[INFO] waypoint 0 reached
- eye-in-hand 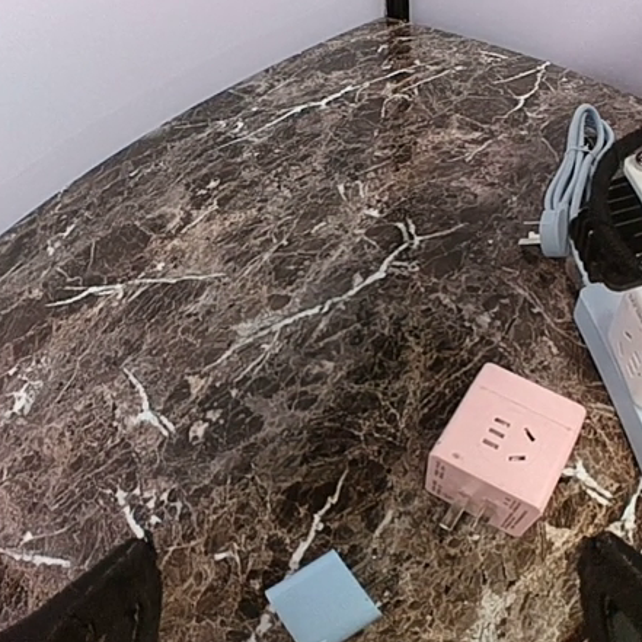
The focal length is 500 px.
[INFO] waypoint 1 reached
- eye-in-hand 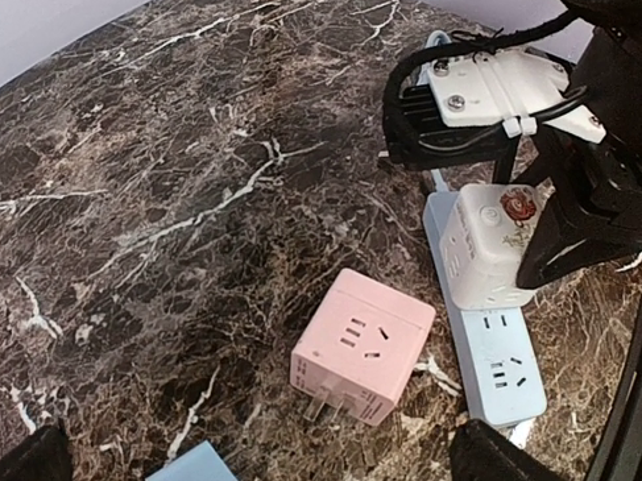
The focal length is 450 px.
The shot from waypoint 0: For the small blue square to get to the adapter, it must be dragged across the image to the right.
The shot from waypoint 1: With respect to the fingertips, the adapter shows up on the right side of the frame.
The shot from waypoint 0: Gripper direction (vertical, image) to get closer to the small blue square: down.
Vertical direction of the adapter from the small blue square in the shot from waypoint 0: up
